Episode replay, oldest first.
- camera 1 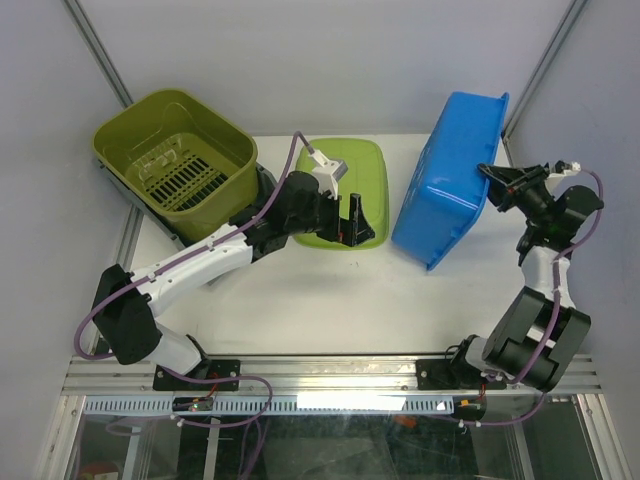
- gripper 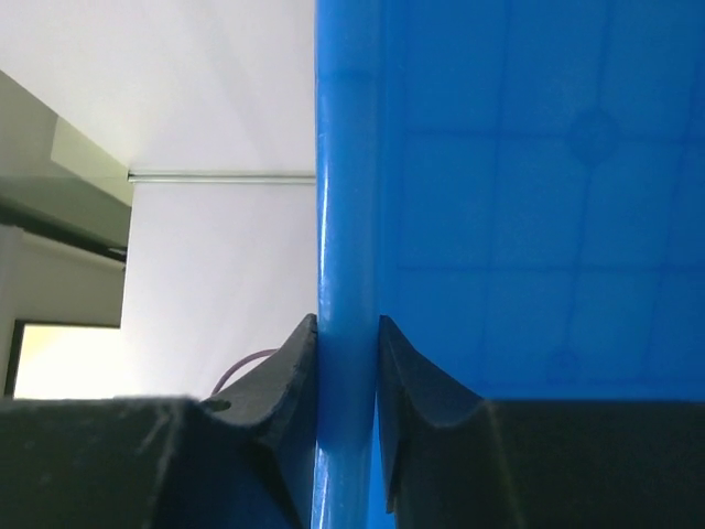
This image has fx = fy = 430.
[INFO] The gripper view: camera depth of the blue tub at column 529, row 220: 168 millimetres
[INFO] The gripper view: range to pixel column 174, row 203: 1037 millimetres
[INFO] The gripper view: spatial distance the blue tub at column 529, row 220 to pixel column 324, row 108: 101 millimetres
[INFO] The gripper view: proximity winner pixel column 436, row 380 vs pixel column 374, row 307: pixel column 436, row 380
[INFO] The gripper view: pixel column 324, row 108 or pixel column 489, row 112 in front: pixel column 324, row 108
